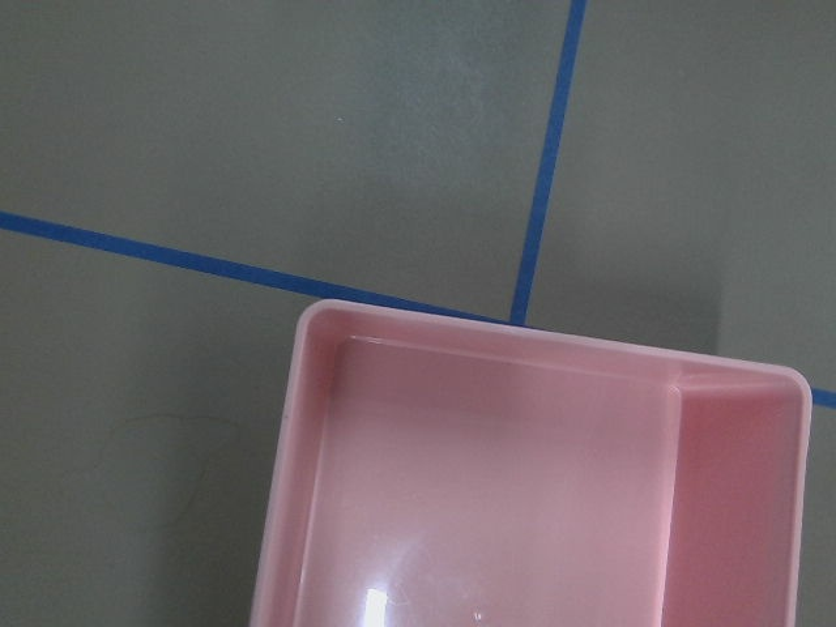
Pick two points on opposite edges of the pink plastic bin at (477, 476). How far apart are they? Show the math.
Real span ≈ 24.6 cm
Opposite edges: (277, 462), (801, 503)
Apparent span = √((801 - 277)² + (503 - 462)²) = 526 px
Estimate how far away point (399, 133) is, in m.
0.390
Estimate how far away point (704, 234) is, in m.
0.398
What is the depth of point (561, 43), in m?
0.403
